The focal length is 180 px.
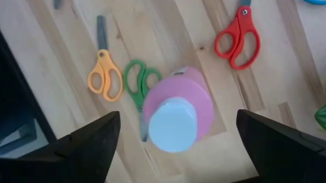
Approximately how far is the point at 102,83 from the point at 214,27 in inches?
7.07

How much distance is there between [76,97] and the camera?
0.291 m

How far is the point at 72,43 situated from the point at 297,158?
0.984ft

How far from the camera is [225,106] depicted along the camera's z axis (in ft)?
0.816

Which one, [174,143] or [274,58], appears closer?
[174,143]

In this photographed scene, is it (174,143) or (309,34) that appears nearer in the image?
(174,143)

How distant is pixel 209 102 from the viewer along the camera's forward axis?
4.82 inches

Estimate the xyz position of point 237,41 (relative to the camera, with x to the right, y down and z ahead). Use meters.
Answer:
(0.096, -0.065, 0.226)

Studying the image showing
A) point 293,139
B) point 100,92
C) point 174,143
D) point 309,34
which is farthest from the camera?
point 100,92

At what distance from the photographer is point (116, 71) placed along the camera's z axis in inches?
10.39

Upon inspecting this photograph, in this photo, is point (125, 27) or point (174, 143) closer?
point (174, 143)

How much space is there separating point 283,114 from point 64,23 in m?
0.343

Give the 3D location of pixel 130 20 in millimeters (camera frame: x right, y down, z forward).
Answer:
(-45, -101, 252)

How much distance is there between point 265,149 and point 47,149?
0.311 ft

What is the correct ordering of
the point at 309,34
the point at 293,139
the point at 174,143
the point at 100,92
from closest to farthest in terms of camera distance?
the point at 293,139 → the point at 174,143 → the point at 309,34 → the point at 100,92

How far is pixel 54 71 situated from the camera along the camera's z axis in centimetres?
29.0

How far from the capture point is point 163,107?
101 mm

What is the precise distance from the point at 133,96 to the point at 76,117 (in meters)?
0.110

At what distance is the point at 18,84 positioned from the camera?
30.9 centimetres

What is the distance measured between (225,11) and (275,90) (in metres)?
0.125

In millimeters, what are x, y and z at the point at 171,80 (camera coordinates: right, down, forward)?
(6, -7, 122)

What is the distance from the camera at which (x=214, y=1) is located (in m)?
0.227

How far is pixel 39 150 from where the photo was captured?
0.211ft
